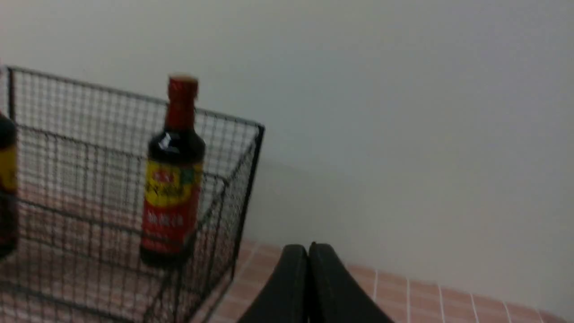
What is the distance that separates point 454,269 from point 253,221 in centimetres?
33.4

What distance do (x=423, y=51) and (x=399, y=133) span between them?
114mm

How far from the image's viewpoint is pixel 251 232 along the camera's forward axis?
0.70m

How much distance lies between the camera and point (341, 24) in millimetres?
531

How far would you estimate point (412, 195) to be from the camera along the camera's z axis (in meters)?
0.61

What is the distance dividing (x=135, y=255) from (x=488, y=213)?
53.4cm

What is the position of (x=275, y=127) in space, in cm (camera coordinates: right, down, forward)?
(-3.0, -6.2, 60.7)

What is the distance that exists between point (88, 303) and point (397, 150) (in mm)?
462

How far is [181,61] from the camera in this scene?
58.9 cm

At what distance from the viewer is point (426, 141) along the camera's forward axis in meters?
0.57

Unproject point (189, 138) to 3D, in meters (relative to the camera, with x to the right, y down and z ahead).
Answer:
(-0.117, -0.033, 0.449)

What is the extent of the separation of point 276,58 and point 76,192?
0.46 metres

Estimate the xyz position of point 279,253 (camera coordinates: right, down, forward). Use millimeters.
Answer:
(-29, 147, 706)

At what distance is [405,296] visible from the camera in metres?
0.65

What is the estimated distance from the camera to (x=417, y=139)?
57.3 centimetres

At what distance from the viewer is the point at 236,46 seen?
22.32 inches

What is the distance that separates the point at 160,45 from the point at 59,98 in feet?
0.69

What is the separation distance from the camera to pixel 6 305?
496mm
